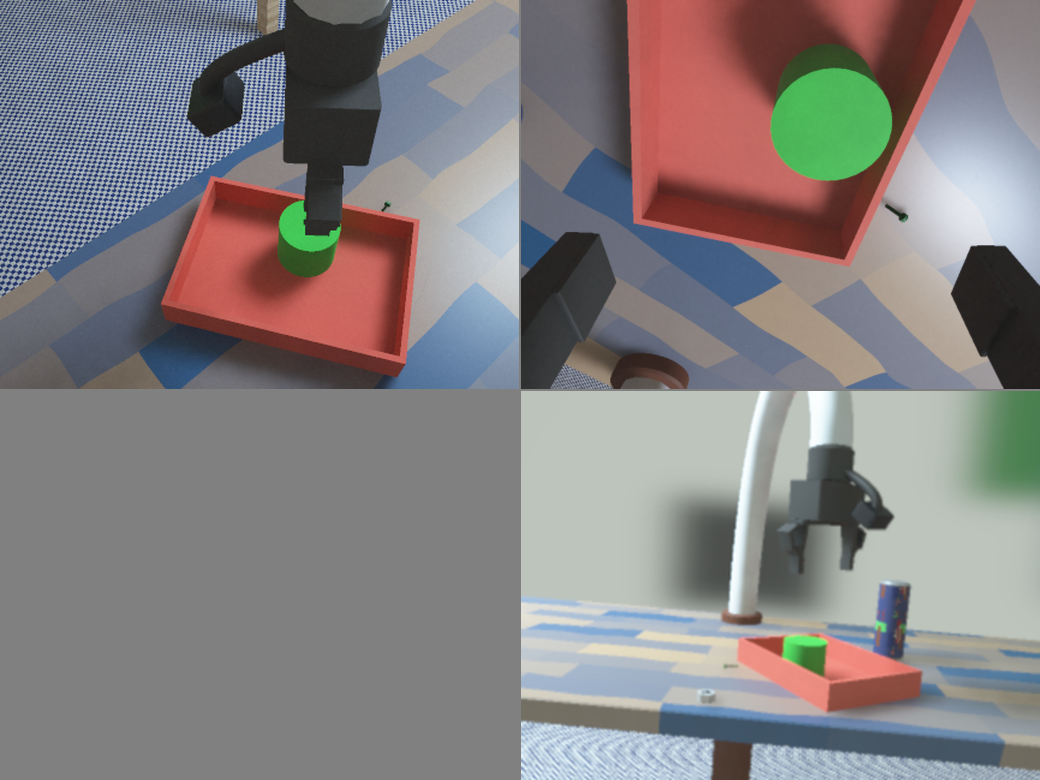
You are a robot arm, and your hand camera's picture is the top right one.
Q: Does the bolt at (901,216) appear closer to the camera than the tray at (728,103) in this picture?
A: no
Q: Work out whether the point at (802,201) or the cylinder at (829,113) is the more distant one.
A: the point at (802,201)
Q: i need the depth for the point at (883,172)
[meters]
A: 0.217m
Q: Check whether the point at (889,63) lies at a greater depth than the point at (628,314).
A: no
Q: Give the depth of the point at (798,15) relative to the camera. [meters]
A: 0.199m
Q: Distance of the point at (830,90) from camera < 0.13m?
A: no
